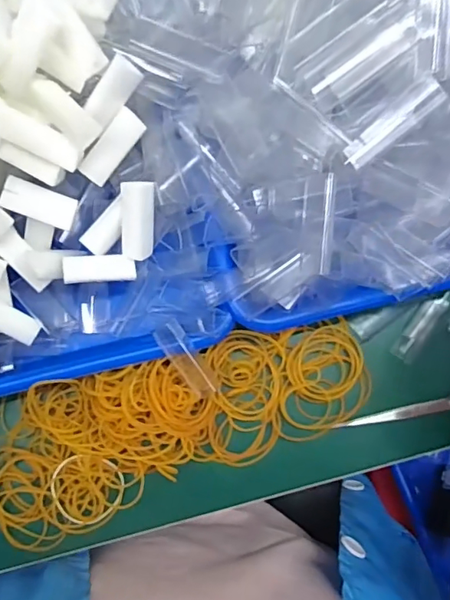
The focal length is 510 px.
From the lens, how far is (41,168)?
0.313 m

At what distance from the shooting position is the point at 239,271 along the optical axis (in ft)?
1.142

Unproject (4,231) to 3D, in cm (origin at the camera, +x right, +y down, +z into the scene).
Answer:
(-13.7, -4.2, 31.4)

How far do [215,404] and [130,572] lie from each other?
0.411ft

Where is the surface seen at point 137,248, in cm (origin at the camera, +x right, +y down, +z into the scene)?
(-5.6, -3.1, 32.7)

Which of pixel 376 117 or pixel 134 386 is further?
pixel 134 386

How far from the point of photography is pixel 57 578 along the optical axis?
1.000 feet

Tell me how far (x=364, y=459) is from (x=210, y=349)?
139 millimetres

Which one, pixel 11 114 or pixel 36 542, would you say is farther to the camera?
pixel 36 542

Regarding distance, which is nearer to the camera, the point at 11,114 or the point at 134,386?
the point at 11,114

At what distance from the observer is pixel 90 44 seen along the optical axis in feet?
0.955

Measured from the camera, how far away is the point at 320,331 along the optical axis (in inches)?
14.41

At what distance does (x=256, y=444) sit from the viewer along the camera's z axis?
0.354m

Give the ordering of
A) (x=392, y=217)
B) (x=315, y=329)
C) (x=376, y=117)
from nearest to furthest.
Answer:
(x=376, y=117)
(x=392, y=217)
(x=315, y=329)

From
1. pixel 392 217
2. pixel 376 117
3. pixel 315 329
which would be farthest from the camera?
pixel 315 329

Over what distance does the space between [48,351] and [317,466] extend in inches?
8.40

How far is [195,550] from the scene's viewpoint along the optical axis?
0.363 meters

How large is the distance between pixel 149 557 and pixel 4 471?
120 millimetres

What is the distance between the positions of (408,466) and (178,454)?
0.393 m

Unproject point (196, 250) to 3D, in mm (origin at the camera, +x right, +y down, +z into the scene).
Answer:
(-20, -33, 355)

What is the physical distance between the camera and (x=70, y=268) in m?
0.319

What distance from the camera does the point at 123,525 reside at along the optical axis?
34.6cm

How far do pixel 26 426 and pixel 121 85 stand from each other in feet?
0.766
